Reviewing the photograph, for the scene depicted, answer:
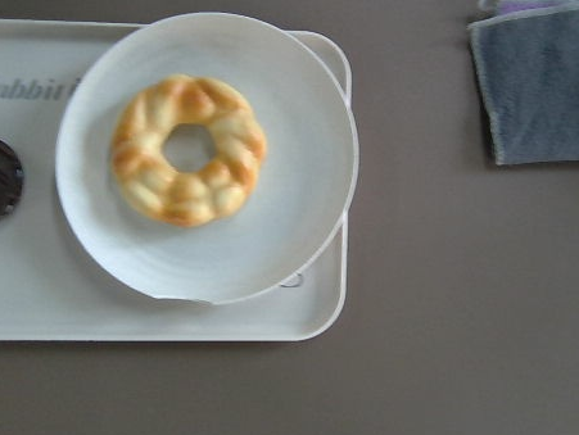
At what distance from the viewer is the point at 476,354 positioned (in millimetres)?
428

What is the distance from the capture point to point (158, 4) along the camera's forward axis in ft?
1.450

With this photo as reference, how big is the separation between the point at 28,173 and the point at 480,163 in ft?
1.074

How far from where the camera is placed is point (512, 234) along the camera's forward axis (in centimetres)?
43.6

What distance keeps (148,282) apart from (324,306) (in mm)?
123

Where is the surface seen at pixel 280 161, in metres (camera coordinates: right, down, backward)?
(-0.006, -0.041, -0.428)

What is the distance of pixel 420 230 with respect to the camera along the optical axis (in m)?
0.434

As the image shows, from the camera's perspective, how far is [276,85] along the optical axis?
0.428 m

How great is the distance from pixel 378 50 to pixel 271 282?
191mm

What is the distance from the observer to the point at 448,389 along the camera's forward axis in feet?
1.395

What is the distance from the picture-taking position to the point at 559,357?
43.0 centimetres

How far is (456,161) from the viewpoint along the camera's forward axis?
0.439m

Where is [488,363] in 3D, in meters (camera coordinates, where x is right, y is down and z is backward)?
(0.146, 0.107, -0.428)

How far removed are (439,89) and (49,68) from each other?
285 millimetres

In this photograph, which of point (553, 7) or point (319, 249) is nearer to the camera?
point (319, 249)

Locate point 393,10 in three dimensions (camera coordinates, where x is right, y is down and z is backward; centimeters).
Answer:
(7.9, -15.7, -44.6)

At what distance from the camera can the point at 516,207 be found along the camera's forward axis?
43.8 centimetres

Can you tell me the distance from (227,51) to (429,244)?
0.663 ft

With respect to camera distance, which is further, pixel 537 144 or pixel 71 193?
pixel 537 144

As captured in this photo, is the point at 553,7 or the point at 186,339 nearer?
the point at 186,339

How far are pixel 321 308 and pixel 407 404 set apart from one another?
93 mm
